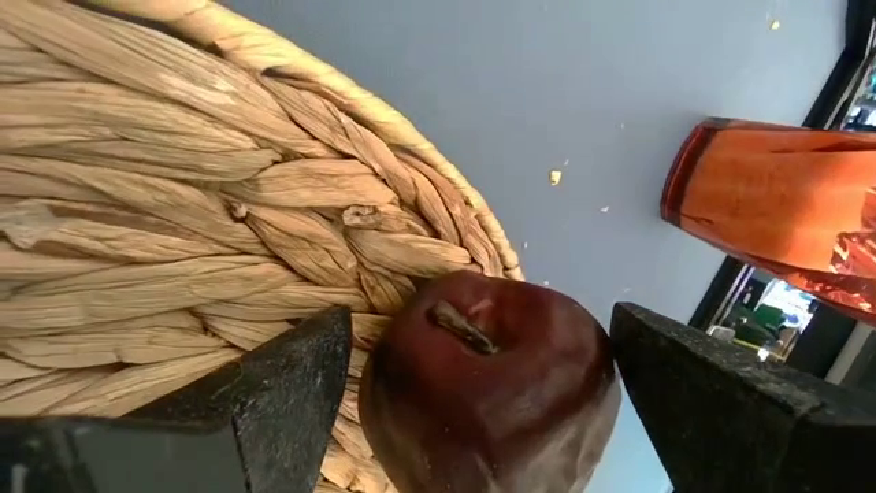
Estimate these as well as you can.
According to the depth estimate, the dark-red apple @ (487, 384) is 9.0 cm from the camera.
